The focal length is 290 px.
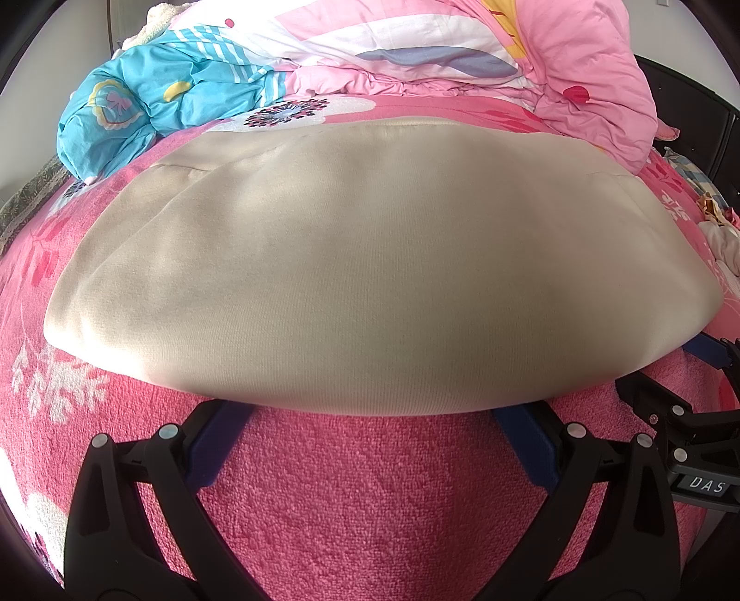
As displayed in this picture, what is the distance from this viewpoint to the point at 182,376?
0.241ft

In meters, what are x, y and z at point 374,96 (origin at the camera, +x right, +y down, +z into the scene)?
(0.002, -0.311, 0.360)

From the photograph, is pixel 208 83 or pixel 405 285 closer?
pixel 405 285

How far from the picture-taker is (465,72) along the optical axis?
13.23 inches

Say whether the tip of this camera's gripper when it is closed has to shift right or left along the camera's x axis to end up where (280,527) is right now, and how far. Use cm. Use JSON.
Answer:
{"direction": "left", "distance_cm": 3.0}

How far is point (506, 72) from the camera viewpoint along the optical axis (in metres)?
0.320

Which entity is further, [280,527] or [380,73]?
[380,73]

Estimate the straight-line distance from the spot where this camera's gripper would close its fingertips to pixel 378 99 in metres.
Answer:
0.398

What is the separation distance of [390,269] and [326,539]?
0.295ft

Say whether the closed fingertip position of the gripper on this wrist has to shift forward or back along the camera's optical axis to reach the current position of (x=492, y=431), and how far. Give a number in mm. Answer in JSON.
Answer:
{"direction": "back", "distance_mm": 41}

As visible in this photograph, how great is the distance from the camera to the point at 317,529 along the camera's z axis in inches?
2.67

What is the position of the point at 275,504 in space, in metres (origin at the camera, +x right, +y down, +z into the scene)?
(-0.032, 0.067, 0.072)

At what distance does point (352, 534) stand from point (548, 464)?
0.206ft

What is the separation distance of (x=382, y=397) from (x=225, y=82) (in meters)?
0.503

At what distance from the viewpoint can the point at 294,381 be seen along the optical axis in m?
0.072

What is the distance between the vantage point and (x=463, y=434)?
8.9 cm

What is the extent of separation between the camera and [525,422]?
76 millimetres

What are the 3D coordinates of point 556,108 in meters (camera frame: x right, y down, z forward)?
(0.321, -0.336, 0.341)

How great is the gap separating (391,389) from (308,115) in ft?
1.166

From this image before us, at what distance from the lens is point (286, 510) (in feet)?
0.232

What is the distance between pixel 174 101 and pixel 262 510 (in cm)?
52.8

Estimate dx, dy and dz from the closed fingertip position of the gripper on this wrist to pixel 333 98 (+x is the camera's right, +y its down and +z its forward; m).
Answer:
(-0.060, -0.339, 0.222)

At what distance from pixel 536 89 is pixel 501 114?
13.5cm

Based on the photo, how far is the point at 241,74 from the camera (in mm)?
317

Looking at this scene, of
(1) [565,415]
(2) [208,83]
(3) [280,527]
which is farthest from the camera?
(2) [208,83]

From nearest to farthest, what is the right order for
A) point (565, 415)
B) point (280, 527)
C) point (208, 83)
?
point (280, 527) < point (565, 415) < point (208, 83)

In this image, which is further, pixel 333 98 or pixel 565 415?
pixel 333 98
